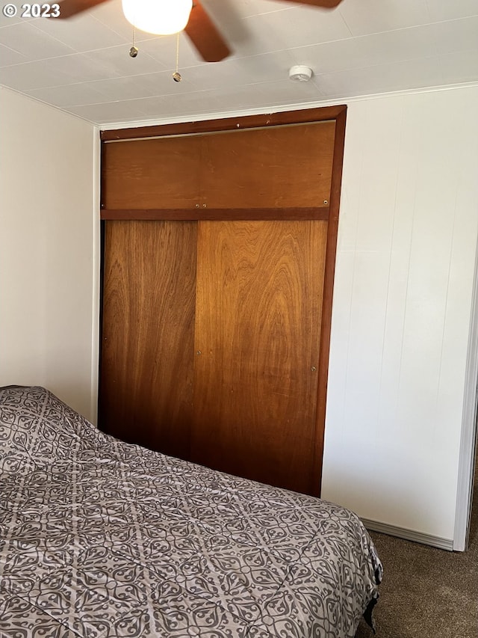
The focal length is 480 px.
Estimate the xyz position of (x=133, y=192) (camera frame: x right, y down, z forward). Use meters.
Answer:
(-0.76, -0.90, 3.44)

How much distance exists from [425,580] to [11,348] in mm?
2616

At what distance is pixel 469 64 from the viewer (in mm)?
2223

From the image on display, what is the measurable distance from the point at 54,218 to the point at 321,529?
2540 millimetres

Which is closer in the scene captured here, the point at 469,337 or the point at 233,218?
the point at 469,337

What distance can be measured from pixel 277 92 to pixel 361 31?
0.78 m

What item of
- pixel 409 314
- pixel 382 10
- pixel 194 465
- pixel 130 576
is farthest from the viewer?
pixel 409 314

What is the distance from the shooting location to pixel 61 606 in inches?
52.6

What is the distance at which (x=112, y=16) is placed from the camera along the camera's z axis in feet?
6.16

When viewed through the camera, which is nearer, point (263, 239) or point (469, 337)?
point (469, 337)

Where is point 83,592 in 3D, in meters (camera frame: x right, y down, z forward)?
(-0.45, 0.79, 1.40)

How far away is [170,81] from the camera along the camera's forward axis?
8.45 feet

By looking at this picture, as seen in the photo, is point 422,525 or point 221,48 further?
point 422,525

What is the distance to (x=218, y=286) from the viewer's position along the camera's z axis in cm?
319

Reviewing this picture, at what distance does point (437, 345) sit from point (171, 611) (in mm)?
1897

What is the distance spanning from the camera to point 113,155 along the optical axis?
3.50 metres

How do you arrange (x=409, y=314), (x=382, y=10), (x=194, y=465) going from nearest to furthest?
1. (x=382, y=10)
2. (x=194, y=465)
3. (x=409, y=314)

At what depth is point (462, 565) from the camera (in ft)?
8.09

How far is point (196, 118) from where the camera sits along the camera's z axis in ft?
10.3

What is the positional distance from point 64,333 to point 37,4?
2046mm

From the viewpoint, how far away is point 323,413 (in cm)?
291

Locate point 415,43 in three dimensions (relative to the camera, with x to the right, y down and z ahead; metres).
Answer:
(0.75, -1.16, 2.03)

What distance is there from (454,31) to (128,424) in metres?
3.08
